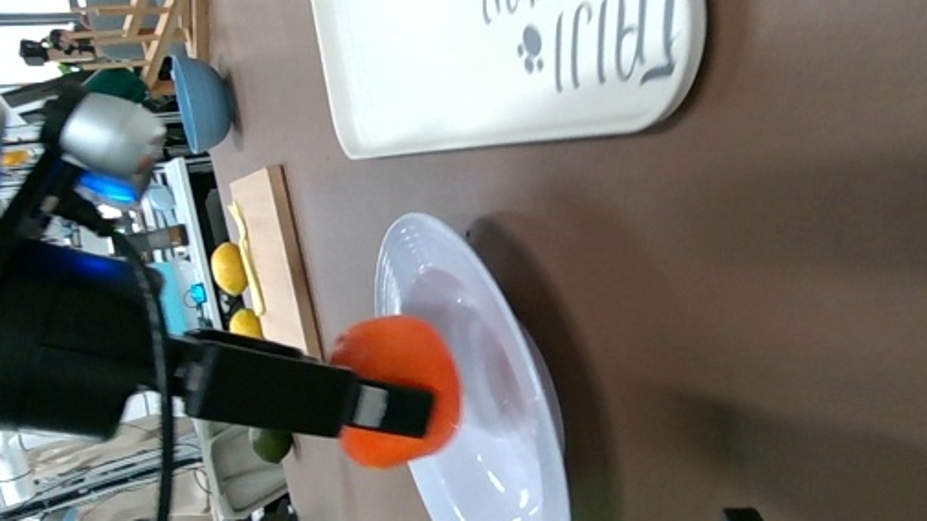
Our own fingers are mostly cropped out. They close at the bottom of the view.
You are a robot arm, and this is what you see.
Estimate the left/right move needed to align the gripper with the plate near (492, 488). Use cm. Leave out the unit. Count right as positive. -> -2.6
